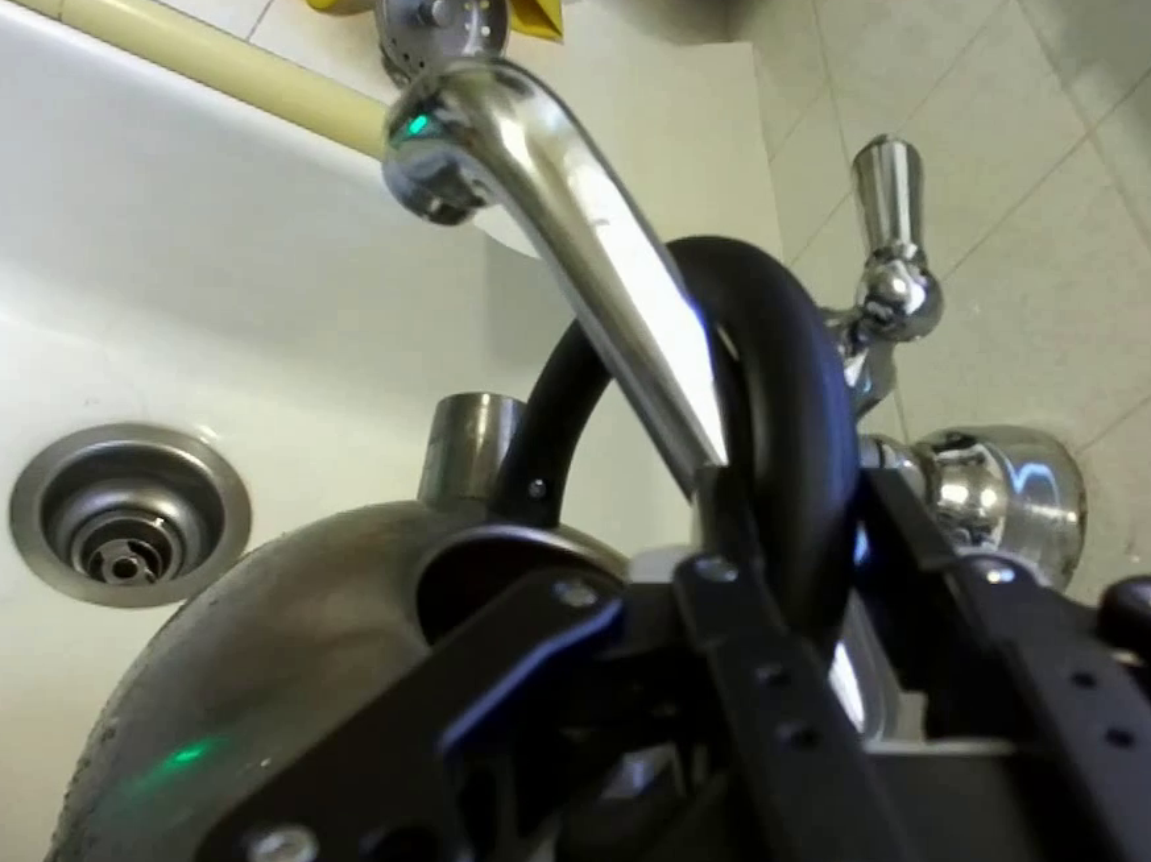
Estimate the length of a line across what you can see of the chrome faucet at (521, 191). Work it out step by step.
True size ≈ 8.4 cm
Edge pixels: (413, 82), (715, 389)
Size in the image = sqrt((715 - 413)^2 + (389 - 82)^2) = 431 px
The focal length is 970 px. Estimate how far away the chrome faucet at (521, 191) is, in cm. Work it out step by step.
Depth = focal length * true size / size in the image = 970 * 8.4 / 431 = 18.9 cm
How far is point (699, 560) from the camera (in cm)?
12.9
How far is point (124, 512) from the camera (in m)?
0.511
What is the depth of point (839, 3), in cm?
56.6
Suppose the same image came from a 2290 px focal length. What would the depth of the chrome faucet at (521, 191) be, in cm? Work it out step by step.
Depth = focal length * true size / size in the image = 2290 * 8.4 / 431 = 44.6 cm
